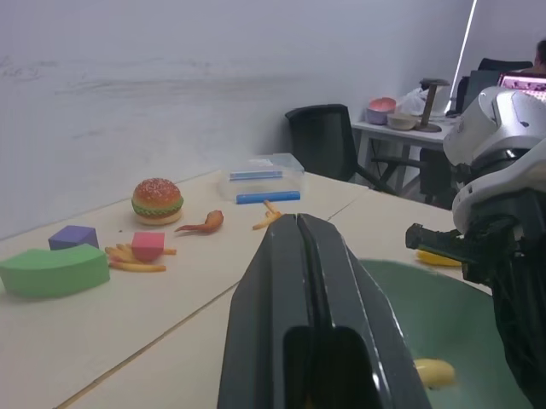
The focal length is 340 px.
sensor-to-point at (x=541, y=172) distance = 15.7 cm
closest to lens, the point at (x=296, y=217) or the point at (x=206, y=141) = the point at (x=296, y=217)
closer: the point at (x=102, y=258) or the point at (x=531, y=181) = the point at (x=531, y=181)
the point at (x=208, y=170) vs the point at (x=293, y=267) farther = the point at (x=208, y=170)
